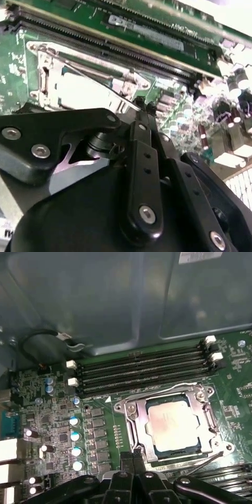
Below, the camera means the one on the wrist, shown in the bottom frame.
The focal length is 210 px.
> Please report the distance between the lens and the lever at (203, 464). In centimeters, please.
18.7 cm
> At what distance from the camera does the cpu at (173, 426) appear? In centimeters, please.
19.4 cm
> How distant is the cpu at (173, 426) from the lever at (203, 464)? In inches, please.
1.7 in
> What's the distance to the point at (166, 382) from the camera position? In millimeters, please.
218 mm
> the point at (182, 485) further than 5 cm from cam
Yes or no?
yes
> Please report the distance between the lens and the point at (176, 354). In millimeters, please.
229 mm
